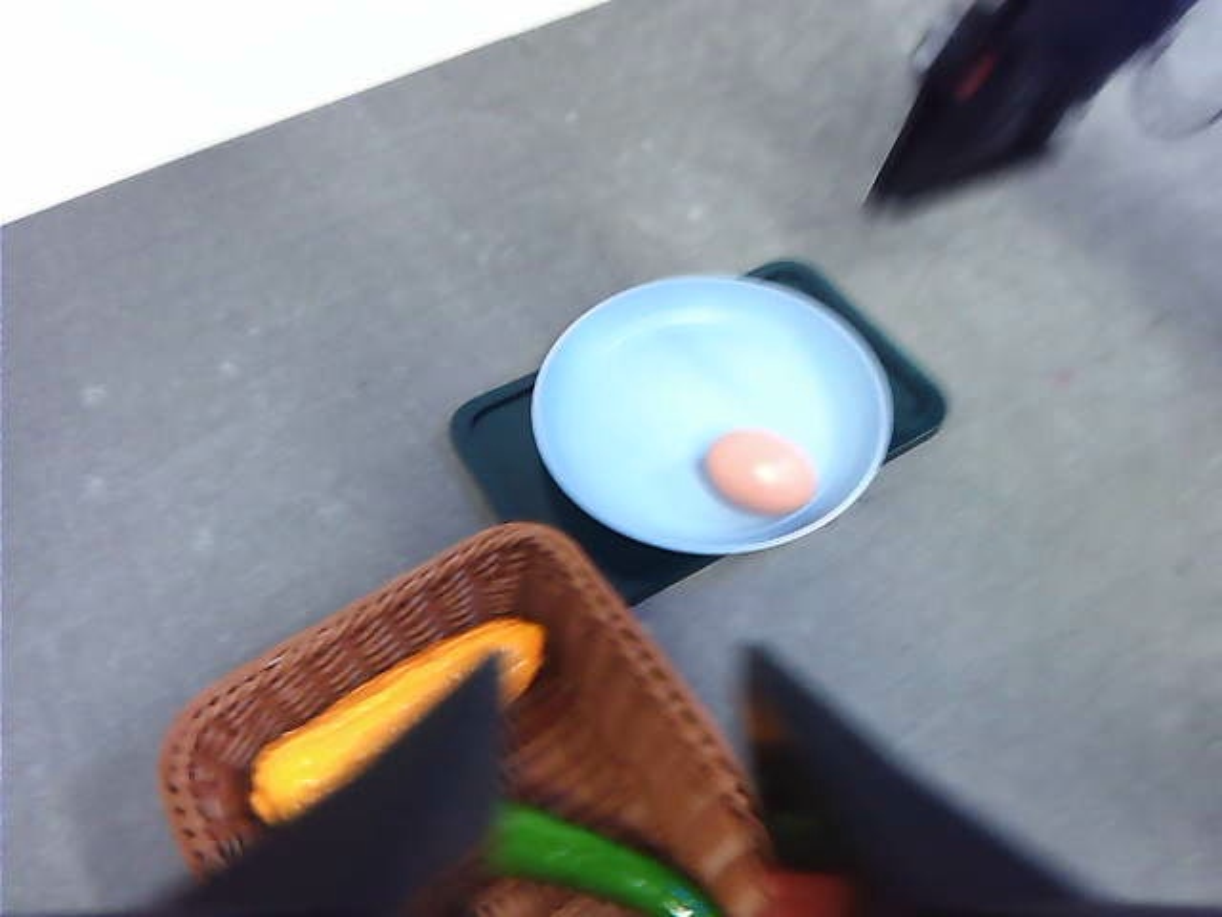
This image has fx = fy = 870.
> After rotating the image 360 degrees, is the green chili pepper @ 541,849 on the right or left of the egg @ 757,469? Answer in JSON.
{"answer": "left"}
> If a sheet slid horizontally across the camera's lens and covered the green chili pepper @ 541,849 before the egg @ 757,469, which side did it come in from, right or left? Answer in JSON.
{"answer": "left"}
